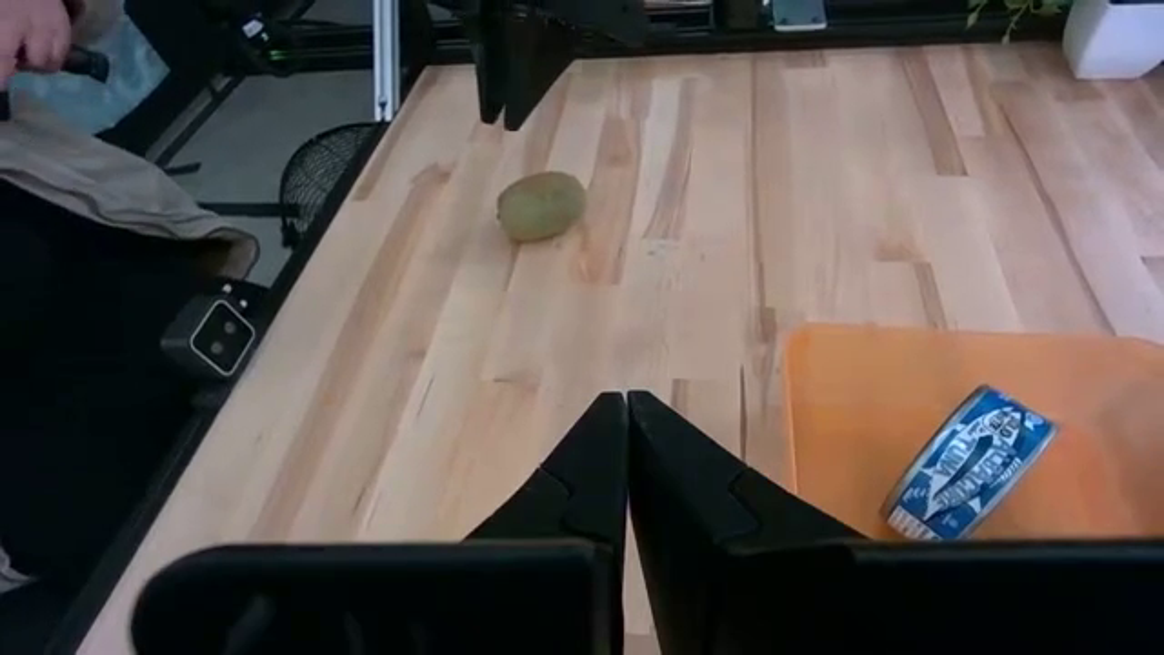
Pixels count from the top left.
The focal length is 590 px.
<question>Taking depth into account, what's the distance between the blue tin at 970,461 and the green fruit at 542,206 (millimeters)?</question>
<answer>331 mm.</answer>
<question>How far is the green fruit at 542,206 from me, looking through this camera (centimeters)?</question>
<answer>47.0 cm.</answer>
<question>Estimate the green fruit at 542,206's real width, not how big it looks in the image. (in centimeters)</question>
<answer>5.2 cm.</answer>
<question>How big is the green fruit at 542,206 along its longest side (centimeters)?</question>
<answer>7.8 cm.</answer>
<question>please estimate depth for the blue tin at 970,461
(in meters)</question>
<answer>0.248 m.</answer>
